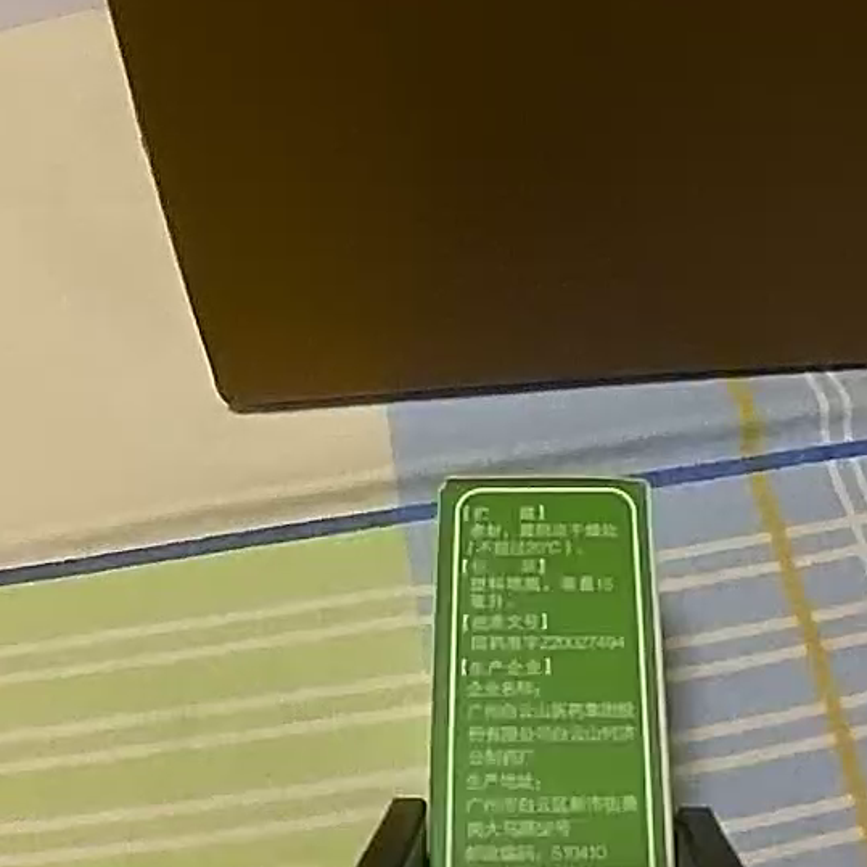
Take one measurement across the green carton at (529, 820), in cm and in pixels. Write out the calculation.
True size ≈ 2.9 cm
Endpoints: (430, 820), (669, 820)
Size in the image = 669 − 430 = 239 px
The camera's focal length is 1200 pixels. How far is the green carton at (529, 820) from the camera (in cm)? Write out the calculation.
Distance = focal length × true size / size in the image = 1200 × 2.9 / 239 = 14.6 cm
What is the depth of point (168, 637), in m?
0.21
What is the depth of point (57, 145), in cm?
27.0
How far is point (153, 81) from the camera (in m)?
0.16
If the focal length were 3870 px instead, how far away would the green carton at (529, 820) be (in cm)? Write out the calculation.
Distance = focal length × true size / size in the image = 3870 × 2.9 / 239 = 47.0 cm
